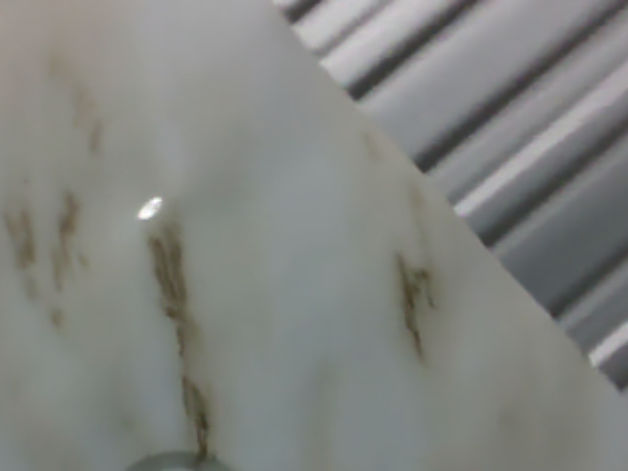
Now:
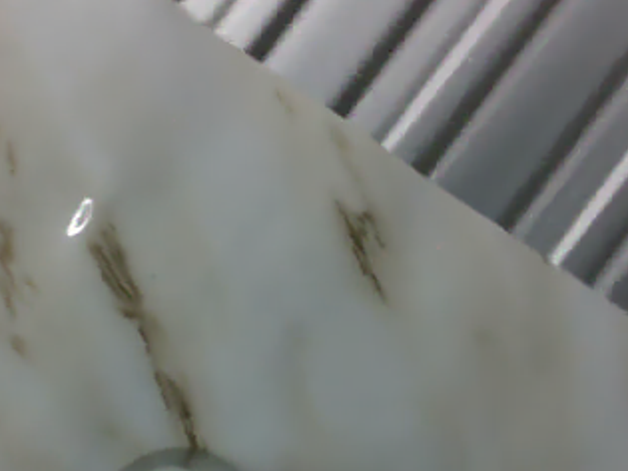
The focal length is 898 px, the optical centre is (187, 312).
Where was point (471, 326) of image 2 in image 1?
[498, 405]
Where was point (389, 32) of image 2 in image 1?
[485, 105]
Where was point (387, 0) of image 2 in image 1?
[490, 75]
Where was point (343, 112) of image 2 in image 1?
[424, 169]
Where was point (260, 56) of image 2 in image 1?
[357, 97]
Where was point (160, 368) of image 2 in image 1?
[188, 373]
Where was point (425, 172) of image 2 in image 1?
[489, 245]
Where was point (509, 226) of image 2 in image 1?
[557, 316]
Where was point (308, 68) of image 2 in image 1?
[399, 120]
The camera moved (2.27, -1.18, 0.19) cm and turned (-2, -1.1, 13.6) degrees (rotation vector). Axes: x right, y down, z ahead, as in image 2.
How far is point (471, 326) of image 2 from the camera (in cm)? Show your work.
In image 1: (498, 405)
Lens distortion: small
Without the rotation = (498, 405) rotated by (2, 1.1, -13.6) degrees = (526, 296)
Shift in x = 526 - 471 = 55 px
Pixels from centre = 526 - 187 = 339 px
Depth = (focal length * move right - pixels from centre * move ahead) / shift = (898 * 2.27 - 339 * 0.19) / 55 = (2038.46 - 64.41) / 55 = 1974.05 / 55 = 35.9 cm
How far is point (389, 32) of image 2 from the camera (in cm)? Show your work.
In image 1: (485, 105)
Lens distortion: small
Without the rotation = (485, 105) rotated by (2, 1.1, -13.6) degrees = (445, 3)
Shift in x = 445 - 389 = 56 px
Pixels from centre = 445 - 187 = 258 px
Depth = (focal length * move right - pixels from centre * move ahead) / shift = (898 * 2.27 - 258 * 0.19) / 56 = (2038.46 - 49.02) / 56 = 1989.44 / 56 = 35.5 cm
